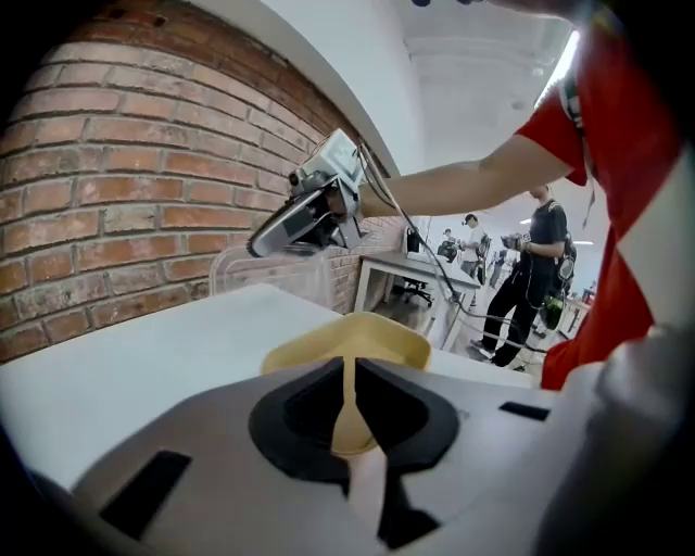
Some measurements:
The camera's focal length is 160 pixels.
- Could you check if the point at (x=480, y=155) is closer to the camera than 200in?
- yep
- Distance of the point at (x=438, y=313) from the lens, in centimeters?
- Its depth is about 216.4cm.
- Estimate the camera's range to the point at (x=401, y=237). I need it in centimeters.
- The point at (x=401, y=237) sits about 249.3cm away.
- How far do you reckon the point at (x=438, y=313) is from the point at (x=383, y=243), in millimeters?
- Around 1344mm.
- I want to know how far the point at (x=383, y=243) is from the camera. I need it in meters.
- 1.688m.
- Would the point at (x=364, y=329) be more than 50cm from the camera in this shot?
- nope
